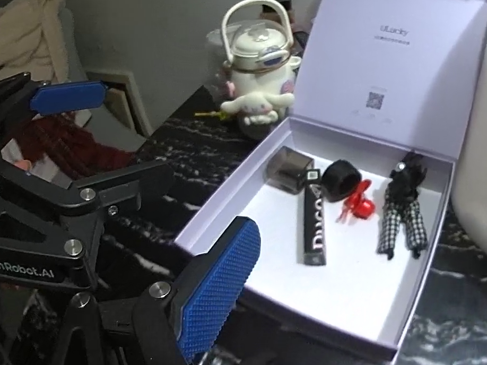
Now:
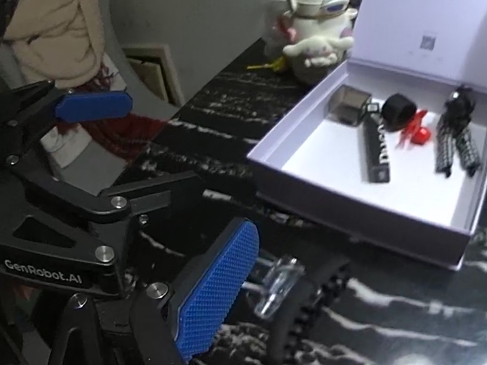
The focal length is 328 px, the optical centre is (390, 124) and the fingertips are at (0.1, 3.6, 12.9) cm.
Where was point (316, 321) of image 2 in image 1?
out of view
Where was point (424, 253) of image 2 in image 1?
[356, 349]
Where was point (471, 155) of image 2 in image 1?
[417, 235]
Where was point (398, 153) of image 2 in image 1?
[338, 228]
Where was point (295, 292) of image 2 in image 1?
out of view
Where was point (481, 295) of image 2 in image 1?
out of view
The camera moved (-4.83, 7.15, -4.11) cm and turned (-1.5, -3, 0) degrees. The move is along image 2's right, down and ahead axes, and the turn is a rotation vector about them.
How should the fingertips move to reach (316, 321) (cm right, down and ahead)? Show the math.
Match in image 1: out of view, so can't triangulate
Depth by eye ≈ 23.1 cm
Right of the camera ≈ -6.2 cm
Down from the camera ≈ 16.3 cm
From the fingertips = (right, down, depth) − fingertips = (-6.2, 16.3, 23.1) − (0.1, 3.6, 12.9) = (-6.3, 12.7, 10.2) cm
Is that point where the fingertips would close? no
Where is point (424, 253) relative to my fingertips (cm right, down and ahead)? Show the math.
Match in image 1: (356, 349)
Lens distortion: too large to triangulate
Depth by eye ≈ 28.0 cm
Right of the camera ≈ 3.0 cm
Down from the camera ≈ 11.7 cm
From the fingertips = (right, down, depth) − fingertips = (3.0, 11.7, 28.0) − (0.1, 3.6, 12.9) = (2.9, 8.1, 15.1) cm
Is that point where the fingertips would close? no
